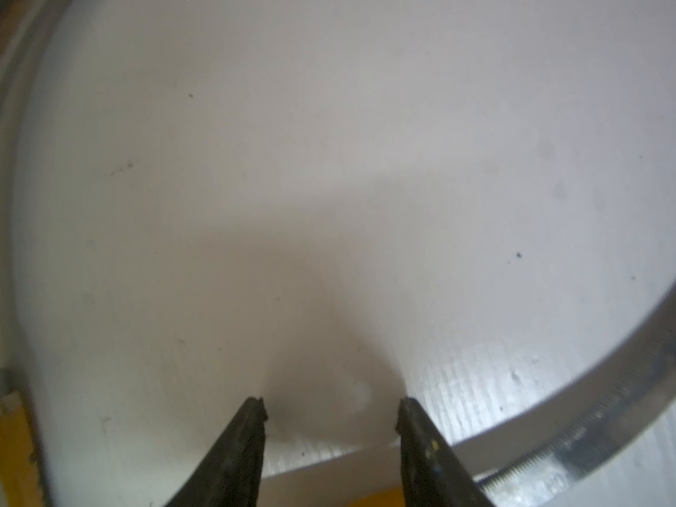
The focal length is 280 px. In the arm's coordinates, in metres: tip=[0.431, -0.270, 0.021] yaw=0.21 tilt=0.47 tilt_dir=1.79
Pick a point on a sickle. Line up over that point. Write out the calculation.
Sickle: pixel (651, 377)
Spot straight below the gripper: (332, 408)
Error right in the image ≈ 0.105 m
Error up in the image ≈ 0.011 m
Image right, in the arm's axes = (cos(yaw), sin(yaw)) = (cos(0.21), sin(0.21)) = (0.978, 0.208)
Image up, in the arm's axes = (-sin(yaw), cos(yaw)) = (-0.208, 0.978)
Move = error right × image right + error up × image up = 0.105 × (0.978, 0.208) + 0.011 × (-0.208, 0.978) = (0.100, 0.033) m
New position = tip + move = (0.431, -0.270) + (0.100, 0.033) = (0.531, -0.237) m
Length of the move = √(0.100² + 0.033²) = 0.105 m
Already lined up (within 0.02 m)? 0.105 ≥ 0.02, so no
